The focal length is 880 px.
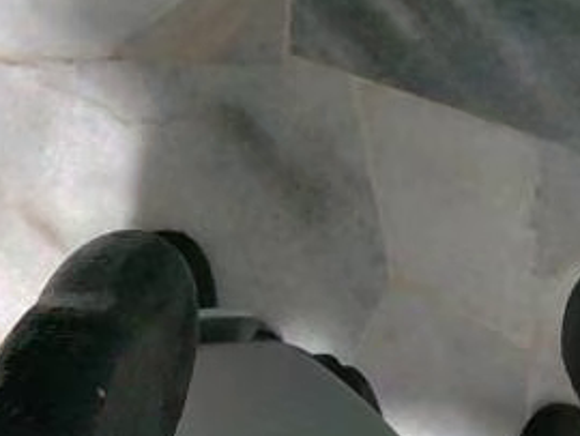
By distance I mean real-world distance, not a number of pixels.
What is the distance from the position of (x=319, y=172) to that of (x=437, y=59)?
0.124 meters

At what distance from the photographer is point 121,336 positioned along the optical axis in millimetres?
75

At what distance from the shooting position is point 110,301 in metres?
0.081

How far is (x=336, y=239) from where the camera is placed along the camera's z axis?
2.075 feet

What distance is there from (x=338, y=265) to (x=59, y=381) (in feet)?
1.859

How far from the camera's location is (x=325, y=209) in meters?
0.632

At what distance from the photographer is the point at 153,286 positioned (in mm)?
89

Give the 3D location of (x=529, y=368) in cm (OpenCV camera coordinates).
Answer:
(18.0, 11.2, 64.9)

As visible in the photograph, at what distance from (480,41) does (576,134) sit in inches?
4.04

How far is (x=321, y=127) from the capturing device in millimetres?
633

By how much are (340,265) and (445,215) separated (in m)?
0.087

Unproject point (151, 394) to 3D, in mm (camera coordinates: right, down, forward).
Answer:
(-12, 16, 80)

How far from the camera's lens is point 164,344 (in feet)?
0.285

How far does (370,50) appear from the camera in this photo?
0.640m

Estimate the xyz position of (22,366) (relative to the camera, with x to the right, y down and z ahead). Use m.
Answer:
(-0.021, 0.012, 0.071)

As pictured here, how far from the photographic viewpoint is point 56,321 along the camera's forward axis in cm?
7.7

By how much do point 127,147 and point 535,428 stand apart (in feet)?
1.182

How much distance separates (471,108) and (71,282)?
1.937 feet
